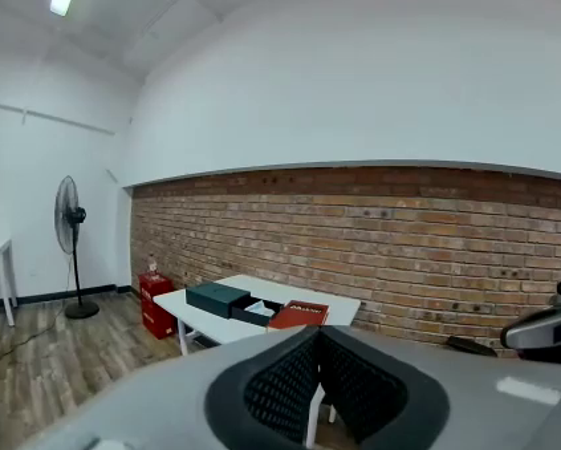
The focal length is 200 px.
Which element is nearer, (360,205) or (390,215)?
(390,215)

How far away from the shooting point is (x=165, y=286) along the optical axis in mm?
1638

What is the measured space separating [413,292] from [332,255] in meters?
0.44

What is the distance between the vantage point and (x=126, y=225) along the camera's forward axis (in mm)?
2449

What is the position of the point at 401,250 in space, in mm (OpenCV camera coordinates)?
(557, 117, 818)

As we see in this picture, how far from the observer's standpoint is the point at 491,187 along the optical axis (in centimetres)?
59.6

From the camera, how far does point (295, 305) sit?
77.3 cm

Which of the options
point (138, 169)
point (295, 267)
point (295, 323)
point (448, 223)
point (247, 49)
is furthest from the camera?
point (138, 169)

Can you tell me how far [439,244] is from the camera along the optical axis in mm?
725

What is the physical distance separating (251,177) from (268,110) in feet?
1.41

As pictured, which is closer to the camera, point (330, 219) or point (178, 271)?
point (330, 219)

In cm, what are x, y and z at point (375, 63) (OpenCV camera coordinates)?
(43.4, -80.3, 75.3)

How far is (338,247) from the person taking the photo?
98.3cm

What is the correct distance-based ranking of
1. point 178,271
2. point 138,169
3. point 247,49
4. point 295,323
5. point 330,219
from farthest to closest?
point 138,169
point 178,271
point 247,49
point 330,219
point 295,323

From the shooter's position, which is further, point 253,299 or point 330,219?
point 330,219

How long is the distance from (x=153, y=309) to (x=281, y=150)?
1.69m

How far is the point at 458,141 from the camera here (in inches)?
22.81

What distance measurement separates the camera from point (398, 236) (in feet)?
2.72

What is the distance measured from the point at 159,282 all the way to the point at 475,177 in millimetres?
2269

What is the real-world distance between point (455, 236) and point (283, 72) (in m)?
1.29

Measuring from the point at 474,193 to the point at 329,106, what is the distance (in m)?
0.80

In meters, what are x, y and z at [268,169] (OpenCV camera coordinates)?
(-0.073, -0.325, 1.157)

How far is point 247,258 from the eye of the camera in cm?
130.4
